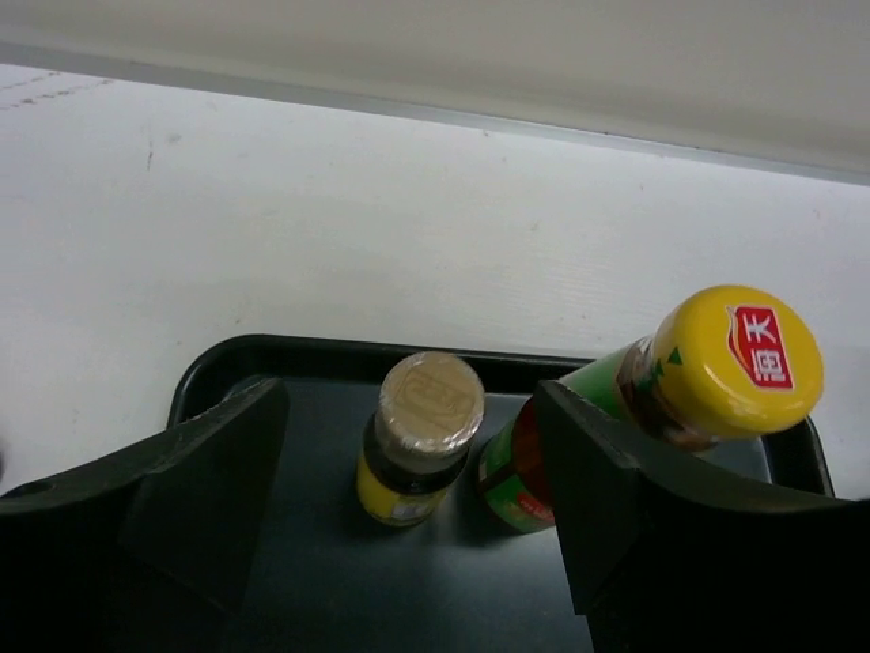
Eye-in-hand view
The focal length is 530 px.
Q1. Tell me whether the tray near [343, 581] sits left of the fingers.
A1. yes

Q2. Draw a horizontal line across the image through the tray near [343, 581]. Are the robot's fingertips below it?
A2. no

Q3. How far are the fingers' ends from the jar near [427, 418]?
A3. 13 mm

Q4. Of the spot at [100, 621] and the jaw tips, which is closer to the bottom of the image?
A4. the spot at [100, 621]

